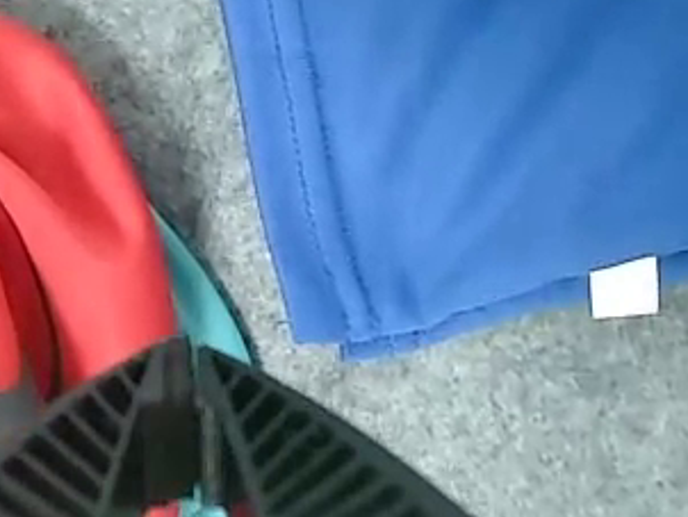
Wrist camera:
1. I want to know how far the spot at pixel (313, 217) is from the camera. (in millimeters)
Approximately 242 millimeters.
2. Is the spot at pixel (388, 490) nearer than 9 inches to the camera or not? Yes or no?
Yes.
